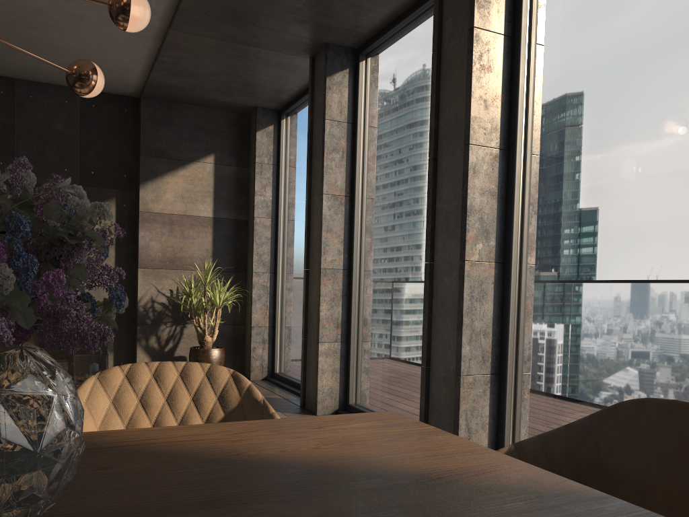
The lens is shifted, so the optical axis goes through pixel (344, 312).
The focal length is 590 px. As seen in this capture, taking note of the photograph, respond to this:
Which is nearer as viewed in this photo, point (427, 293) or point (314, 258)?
point (427, 293)

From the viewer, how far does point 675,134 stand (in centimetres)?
236

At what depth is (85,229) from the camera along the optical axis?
574 millimetres

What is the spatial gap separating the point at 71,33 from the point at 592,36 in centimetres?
409

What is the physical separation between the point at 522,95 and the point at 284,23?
216 cm

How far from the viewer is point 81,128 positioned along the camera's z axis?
6.22 metres

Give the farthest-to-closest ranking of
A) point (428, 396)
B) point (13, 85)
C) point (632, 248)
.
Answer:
1. point (13, 85)
2. point (428, 396)
3. point (632, 248)

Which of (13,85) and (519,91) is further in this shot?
(13,85)

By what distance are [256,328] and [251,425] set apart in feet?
18.1

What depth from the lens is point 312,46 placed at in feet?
15.9

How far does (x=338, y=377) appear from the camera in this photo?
16.2 feet

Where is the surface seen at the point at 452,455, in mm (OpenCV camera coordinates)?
(174, 229, 955)

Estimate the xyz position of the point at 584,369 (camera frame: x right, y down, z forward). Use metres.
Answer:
(1.11, 0.26, 2.75)

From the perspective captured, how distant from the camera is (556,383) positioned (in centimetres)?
291

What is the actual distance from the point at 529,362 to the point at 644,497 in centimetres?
195

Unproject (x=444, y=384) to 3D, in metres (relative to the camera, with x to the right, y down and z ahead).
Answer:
(0.55, 0.39, 3.30)

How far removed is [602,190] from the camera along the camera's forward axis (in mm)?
2673

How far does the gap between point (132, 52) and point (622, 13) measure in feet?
13.6

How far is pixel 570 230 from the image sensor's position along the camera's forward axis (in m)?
2.84

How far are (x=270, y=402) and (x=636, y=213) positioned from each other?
3.63m

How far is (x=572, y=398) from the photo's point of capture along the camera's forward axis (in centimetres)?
282

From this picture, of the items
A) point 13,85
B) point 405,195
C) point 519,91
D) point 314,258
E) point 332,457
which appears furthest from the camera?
point 13,85

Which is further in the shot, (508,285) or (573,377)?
(508,285)
